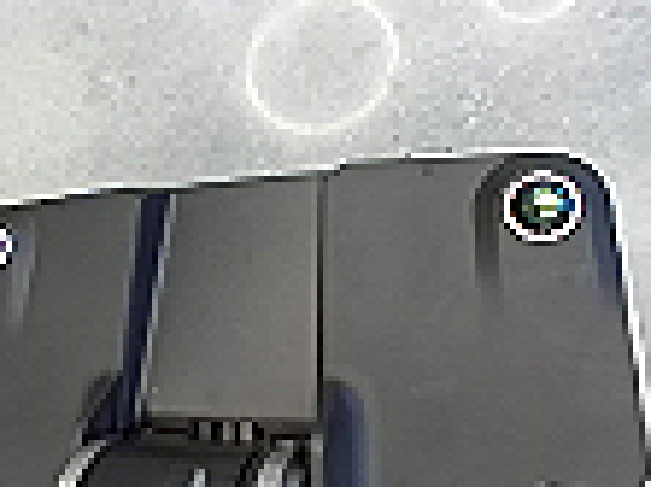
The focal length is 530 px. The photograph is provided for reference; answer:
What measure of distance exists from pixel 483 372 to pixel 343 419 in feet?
0.369

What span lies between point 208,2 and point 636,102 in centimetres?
65.4

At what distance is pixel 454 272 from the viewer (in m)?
0.430

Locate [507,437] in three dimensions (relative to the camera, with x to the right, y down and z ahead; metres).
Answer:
(0.133, 0.142, 0.391)

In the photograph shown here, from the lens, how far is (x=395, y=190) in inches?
18.10

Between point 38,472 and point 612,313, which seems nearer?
point 612,313

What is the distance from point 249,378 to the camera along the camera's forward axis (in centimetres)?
47.7

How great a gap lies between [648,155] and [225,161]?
0.571 meters

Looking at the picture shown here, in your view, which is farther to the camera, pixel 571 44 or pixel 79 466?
pixel 571 44

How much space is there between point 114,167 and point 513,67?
2.050ft

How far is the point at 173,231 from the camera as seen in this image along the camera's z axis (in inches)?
21.92

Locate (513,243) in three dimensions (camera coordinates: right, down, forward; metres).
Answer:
(0.147, 0.000, 0.423)

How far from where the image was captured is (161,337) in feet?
1.693

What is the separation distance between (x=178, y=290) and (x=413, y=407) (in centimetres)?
26.0

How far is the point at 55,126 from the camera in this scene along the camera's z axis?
2.956 feet

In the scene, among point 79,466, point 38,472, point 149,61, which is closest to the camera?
point 79,466

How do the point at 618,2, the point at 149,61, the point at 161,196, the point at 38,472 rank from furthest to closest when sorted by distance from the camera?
the point at 149,61, the point at 618,2, the point at 161,196, the point at 38,472

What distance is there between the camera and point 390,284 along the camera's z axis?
1.440ft

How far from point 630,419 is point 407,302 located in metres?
0.173

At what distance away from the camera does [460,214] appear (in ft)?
1.446

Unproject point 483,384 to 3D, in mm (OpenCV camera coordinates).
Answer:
(119, 107, 404)

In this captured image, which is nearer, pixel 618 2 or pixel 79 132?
pixel 618 2

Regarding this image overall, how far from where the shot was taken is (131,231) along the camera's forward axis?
521mm
